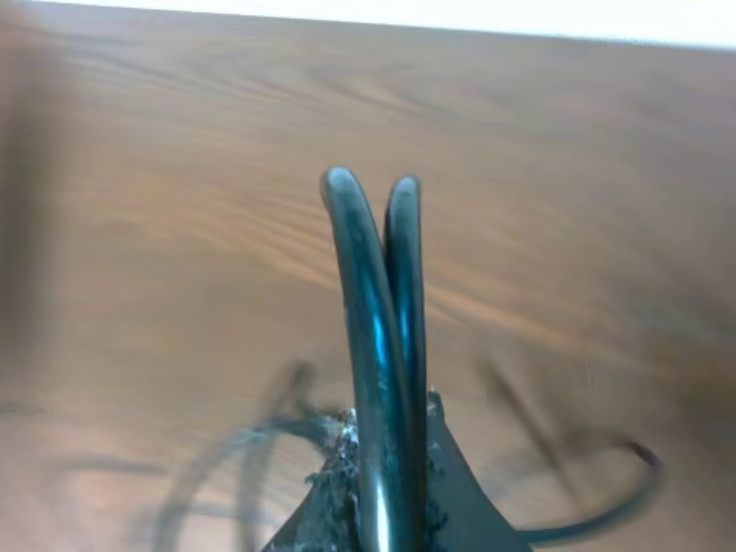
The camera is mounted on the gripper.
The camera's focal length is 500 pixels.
So how far away from us is point (506, 396) in this picture in cm? A rough figure will do. Answer: 35 cm.
please estimate depth for point (407, 131)
(Unit: cm) A rough figure will do. Answer: 50 cm.
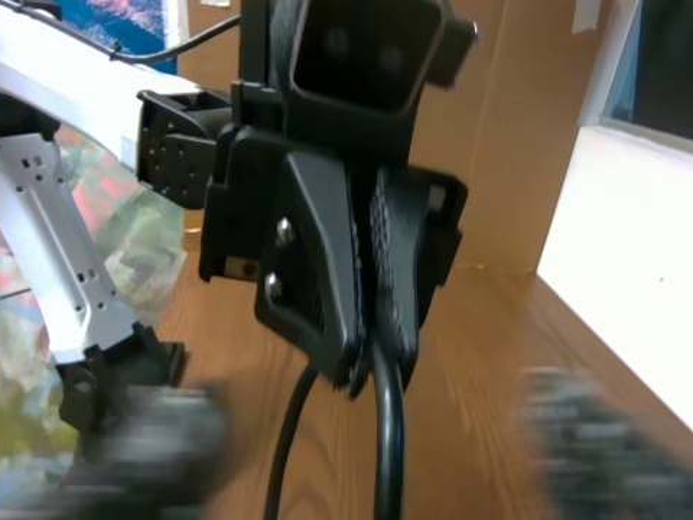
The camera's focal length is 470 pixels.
So how far away from us is point (264, 29) in this picture in cm? A rough figure will do. Answer: 24 cm.
please estimate depth for point (184, 114)
(Unit: cm) A rough figure will do. Answer: 26 cm.
